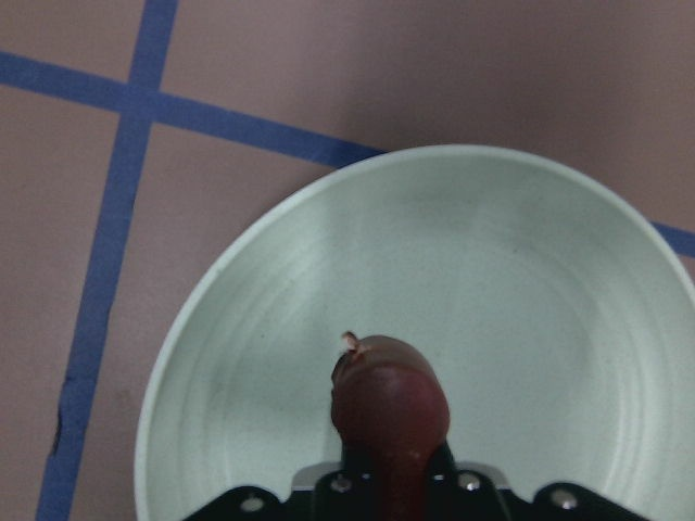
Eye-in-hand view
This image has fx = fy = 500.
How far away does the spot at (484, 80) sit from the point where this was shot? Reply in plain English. Looks like 7.1 inches.
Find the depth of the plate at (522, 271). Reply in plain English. Roughly 7.2 inches.
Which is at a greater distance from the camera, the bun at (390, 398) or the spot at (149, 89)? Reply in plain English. I'd go with the spot at (149, 89).
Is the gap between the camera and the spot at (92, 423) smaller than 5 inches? no
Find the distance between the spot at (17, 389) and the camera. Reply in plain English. Depth: 6.4 inches.
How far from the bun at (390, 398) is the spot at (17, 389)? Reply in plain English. Close to 4.8 inches.
